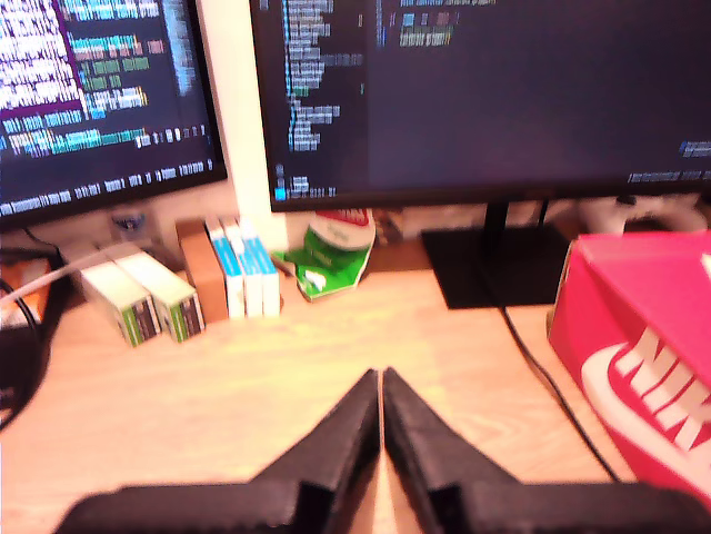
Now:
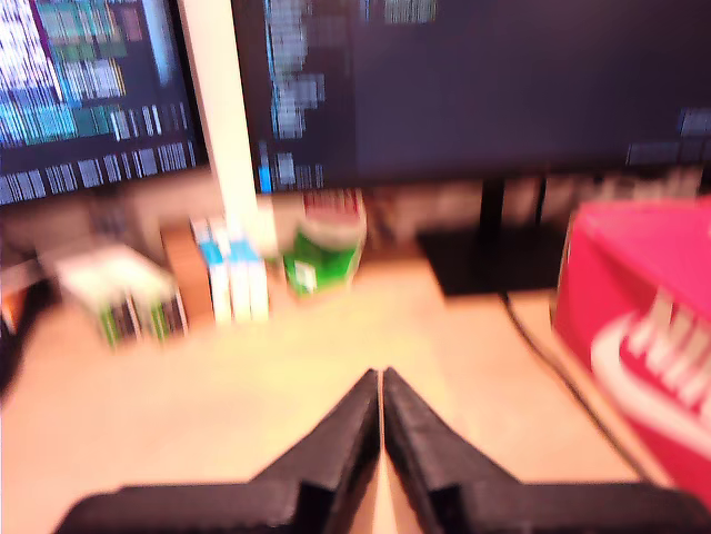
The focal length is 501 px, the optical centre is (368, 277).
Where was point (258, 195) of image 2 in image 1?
[272, 201]
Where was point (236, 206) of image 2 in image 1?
[248, 206]
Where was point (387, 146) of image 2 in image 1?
[397, 161]
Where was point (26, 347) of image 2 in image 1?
[51, 338]
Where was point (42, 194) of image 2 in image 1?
[67, 198]
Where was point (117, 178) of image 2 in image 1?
[138, 183]
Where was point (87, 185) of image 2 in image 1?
[109, 189]
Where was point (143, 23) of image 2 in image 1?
[165, 36]
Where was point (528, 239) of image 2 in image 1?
[529, 246]
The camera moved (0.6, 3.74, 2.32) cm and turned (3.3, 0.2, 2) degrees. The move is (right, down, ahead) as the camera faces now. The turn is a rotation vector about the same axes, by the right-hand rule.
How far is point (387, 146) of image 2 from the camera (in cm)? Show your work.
Same point in image 1: (397, 161)
Lens distortion: small
Corrected for the turn = (397, 161) rotated by (-3.3, -0.2, -2) degrees = (391, 190)
Shift in y = 190 − 146 = 44 px
Pixels from centre = 190 − 277 = -87 px
Depth = (focal length × move down − pixels from centre × move ahead) ÷ shift = (501 × 3.74 − (-87) × 2.32) ÷ 44 = (1873.74 − (-201.84)) ÷ 44 = 2075.58 ÷ 44 = 47.2 cm
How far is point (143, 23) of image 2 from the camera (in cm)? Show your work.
Same point in image 1: (165, 36)
Lens distortion: small
Corrected for the turn = (165, 36) rotated by (-3.3, -0.2, -2) degrees = (160, 77)
Shift in y = 77 − 23 = 54 px
Pixels from centre = 77 − 277 = -200 px
Depth = (focal length × move down − pixels from centre × move ahead) ÷ shift = (501 × 3.74 − (-200) × 2.32) ÷ 54 = (1873.74 − (-464)) ÷ 54 = 2337.74 ÷ 54 = 43.3 cm
